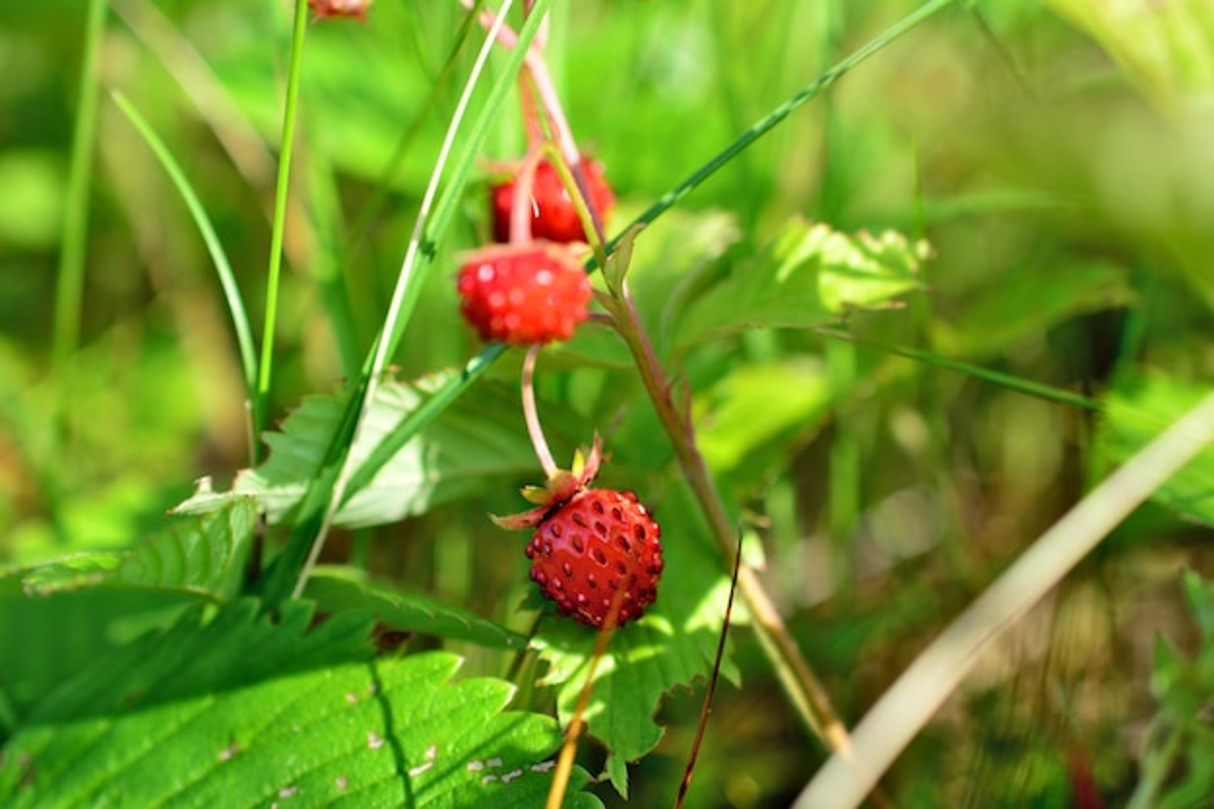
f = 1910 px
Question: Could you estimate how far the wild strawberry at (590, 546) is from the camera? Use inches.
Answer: The depth is 5.9 in.

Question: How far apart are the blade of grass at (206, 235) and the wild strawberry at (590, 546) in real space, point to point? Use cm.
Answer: Just about 4.9 cm.

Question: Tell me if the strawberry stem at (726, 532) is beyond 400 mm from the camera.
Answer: no

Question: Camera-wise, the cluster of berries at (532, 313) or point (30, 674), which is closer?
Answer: The cluster of berries at (532, 313), it seems.

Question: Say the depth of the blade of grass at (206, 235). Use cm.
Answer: Its depth is about 17.2 cm.

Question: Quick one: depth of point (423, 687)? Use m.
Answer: That's 0.157 m.

